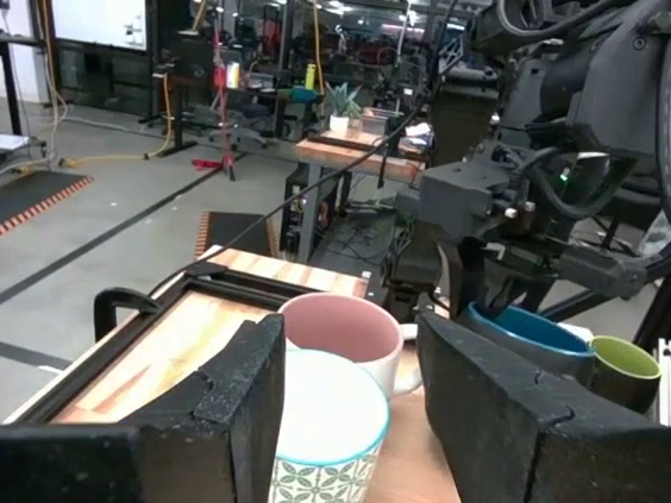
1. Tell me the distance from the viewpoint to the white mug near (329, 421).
About 23.2 cm
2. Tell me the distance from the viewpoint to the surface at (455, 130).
About 53.6 cm
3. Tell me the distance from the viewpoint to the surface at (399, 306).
About 68.0 cm
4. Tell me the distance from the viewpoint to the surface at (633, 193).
About 312.8 cm
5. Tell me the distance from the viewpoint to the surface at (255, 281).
About 89.5 cm
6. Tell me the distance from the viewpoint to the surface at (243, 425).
About 6.5 cm
